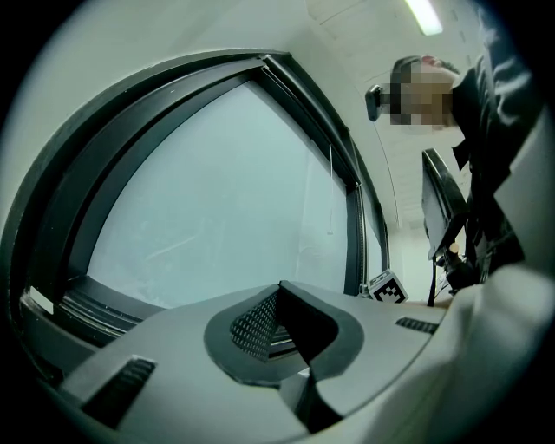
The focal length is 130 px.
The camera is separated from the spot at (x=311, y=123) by 49.0 cm.
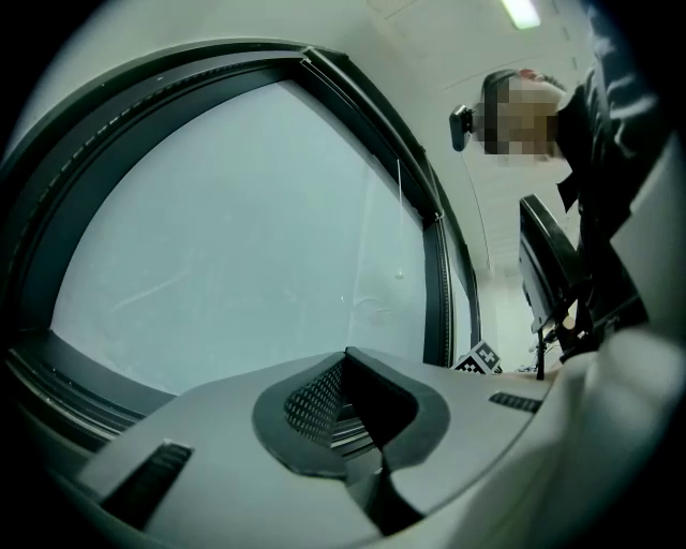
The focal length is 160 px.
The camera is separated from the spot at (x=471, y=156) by 96.5 cm.
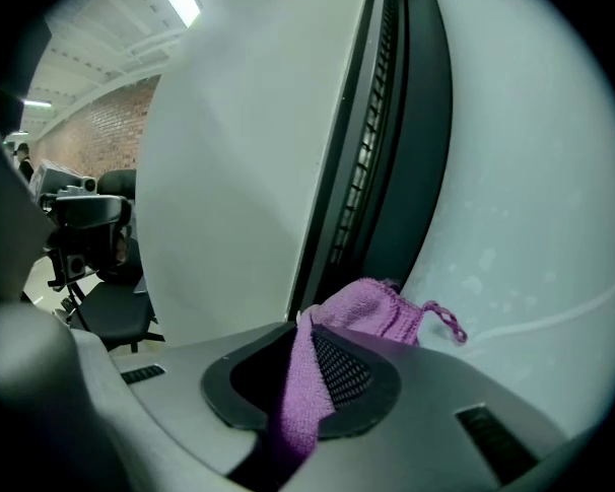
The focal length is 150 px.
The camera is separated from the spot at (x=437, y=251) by 10.1 cm.
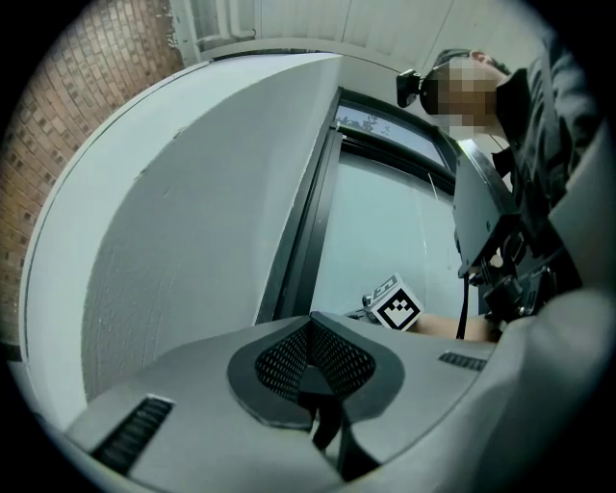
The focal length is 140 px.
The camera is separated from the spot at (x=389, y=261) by 41.5 cm.
